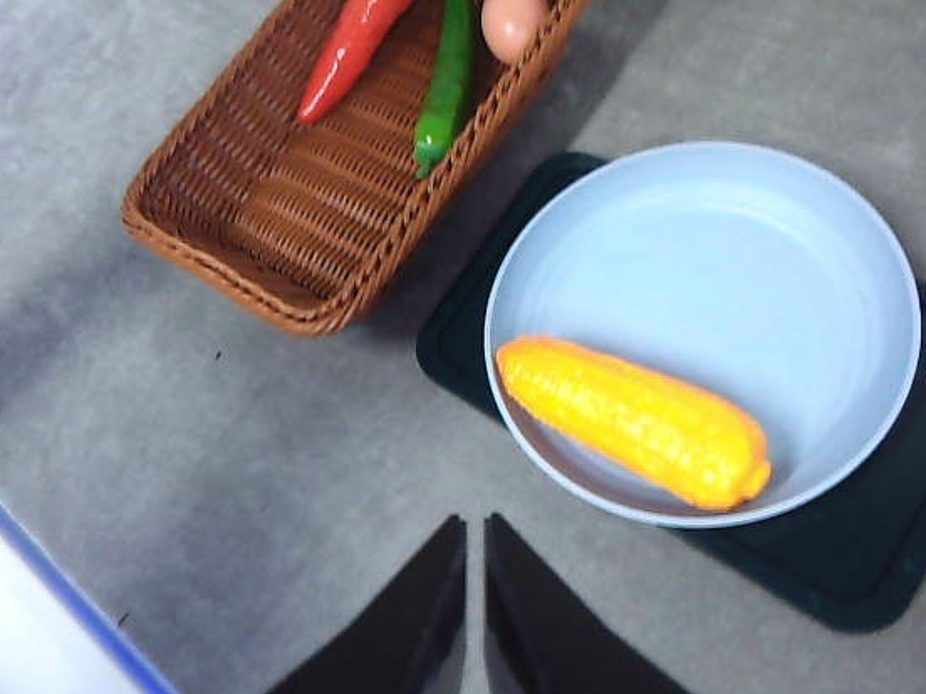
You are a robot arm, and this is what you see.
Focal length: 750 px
Against the light-blue plate at column 727, row 257, is the green pepper at column 450, row 72 positioned right or left in this shot? Return JSON. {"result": "left"}
which way does the pinkish egg at column 512, row 17 move in the image to get to the orange-yellow corn at column 634, row 419, up or down? Return JSON. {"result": "down"}
Relative to where the red-orange carrot at column 361, row 31 is, is the flat black tray at column 853, row 542 farther from the lens or closer to it? Return JSON. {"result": "closer"}
In this photo, with respect to the light-blue plate at column 727, row 257, does the red-orange carrot at column 361, row 31 appear left or right? Return JSON. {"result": "left"}
